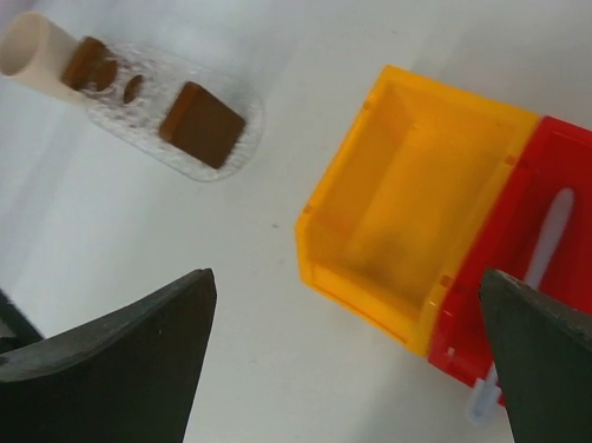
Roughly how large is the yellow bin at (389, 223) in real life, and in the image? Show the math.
True size ≈ 17.8 cm
Edges: (351, 308), (457, 90)
Size in the image = sqrt((457 - 351)^2 + (308 - 90)^2) = 242 px
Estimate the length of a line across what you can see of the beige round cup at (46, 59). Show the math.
True size ≈ 7.0 cm
Edges: (33, 89), (60, 29)
Size in the image = sqrt((60 - 33)^2 + (89 - 29)^2) = 66 px
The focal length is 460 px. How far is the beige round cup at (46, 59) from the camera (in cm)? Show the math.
Distance = focal length * true size / size in the image = 460 * 7.0 / 66 = 48.8 cm
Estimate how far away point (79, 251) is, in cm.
53.2
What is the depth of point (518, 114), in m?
0.30
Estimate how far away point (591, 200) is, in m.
0.34
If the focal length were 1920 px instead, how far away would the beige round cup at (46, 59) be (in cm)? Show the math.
Distance = focal length * true size / size in the image = 1920 * 7.0 / 66 = 203.6 cm
